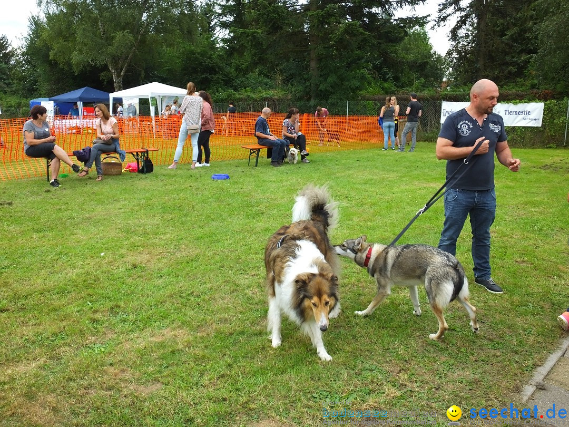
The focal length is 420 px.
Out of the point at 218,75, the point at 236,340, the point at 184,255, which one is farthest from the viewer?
the point at 218,75

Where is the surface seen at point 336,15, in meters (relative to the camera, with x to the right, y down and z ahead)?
(2.44, -9.29, 19.52)

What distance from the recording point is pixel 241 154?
566 inches

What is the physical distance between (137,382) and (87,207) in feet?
16.6

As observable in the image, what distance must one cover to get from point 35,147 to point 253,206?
16.0 ft

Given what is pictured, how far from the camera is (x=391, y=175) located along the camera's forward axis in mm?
10445

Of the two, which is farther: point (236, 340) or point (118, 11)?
point (118, 11)

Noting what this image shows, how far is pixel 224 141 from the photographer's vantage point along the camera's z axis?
17453mm

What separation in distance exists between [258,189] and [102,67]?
37211 mm

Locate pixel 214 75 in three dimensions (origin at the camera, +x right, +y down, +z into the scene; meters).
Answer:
(-6.17, -12.22, 36.72)

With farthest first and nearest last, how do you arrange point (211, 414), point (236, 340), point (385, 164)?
point (385, 164), point (236, 340), point (211, 414)

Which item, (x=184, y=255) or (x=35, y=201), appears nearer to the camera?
(x=184, y=255)

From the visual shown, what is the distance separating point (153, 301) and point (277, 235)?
138 centimetres

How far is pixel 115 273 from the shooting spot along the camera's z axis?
15.0ft

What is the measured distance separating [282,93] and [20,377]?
2554 cm

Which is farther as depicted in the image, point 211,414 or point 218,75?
point 218,75

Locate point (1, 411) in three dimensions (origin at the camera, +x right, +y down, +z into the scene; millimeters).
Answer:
(-1688, 1183, 2477)

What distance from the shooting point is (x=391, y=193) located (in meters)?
8.37

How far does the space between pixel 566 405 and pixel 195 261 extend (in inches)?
148

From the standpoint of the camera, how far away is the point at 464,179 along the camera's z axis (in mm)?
3936

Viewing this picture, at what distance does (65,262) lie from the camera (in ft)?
15.9

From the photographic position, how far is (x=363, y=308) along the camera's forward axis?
3.98 metres

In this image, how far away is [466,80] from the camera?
28.9 meters
